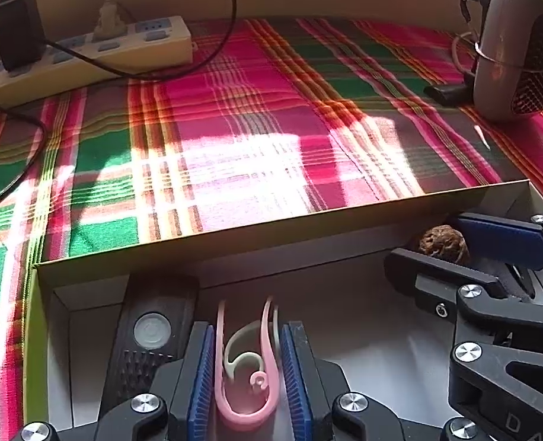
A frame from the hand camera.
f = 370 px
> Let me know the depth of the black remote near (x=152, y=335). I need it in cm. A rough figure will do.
11 centimeters
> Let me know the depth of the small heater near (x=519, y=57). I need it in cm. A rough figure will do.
22 centimeters
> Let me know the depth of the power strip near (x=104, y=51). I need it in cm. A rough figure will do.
26 centimeters
